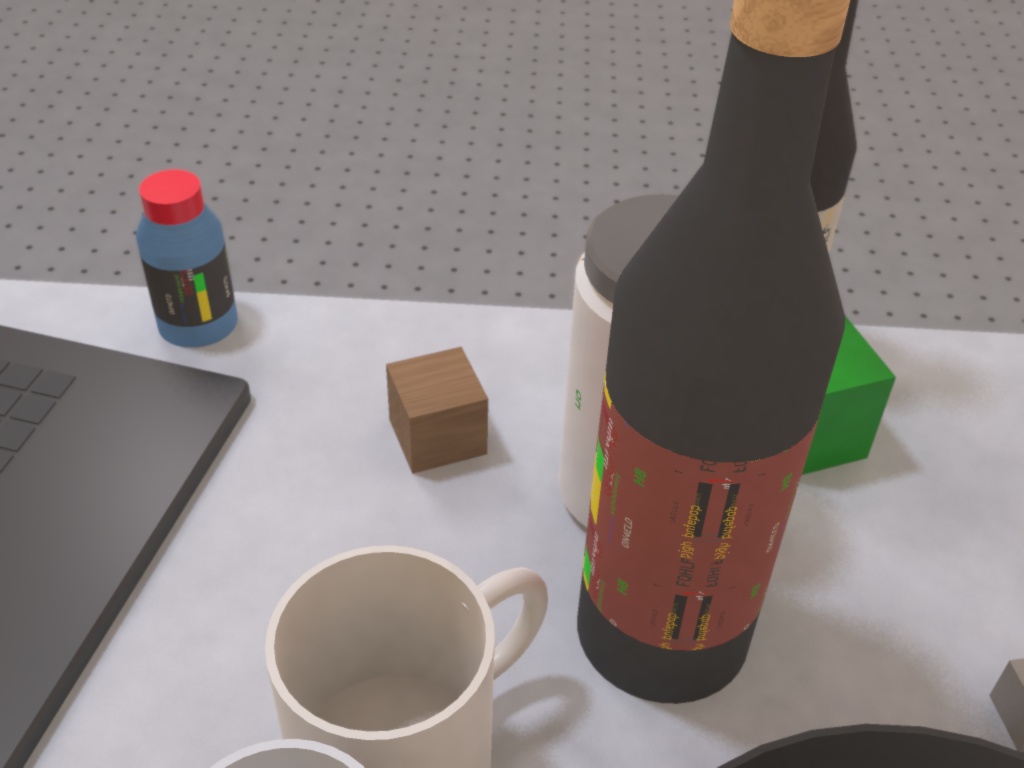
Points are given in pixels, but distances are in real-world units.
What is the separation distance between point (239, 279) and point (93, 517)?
135.2 cm

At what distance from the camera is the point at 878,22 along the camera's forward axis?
2.534m

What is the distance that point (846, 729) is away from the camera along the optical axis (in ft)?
1.429

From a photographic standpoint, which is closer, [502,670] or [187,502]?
[502,670]

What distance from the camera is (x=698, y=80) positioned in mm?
2335

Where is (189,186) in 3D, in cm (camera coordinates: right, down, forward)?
(-16.3, -10.0, 59.4)

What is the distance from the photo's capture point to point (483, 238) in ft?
6.381

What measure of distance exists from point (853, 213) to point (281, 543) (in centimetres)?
167.5

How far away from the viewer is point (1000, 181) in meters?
2.109

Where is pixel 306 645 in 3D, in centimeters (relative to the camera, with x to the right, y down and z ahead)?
(-7.8, 9.9, 44.6)

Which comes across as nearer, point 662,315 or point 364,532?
point 662,315

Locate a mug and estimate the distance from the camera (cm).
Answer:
[396,656], 48.3 cm

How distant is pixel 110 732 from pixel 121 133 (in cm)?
185.1

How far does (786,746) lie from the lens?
1.411 ft

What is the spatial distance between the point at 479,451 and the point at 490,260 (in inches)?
52.67

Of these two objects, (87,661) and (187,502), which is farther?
(187,502)

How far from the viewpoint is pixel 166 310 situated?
2.047 ft

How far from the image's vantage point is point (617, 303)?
386 mm
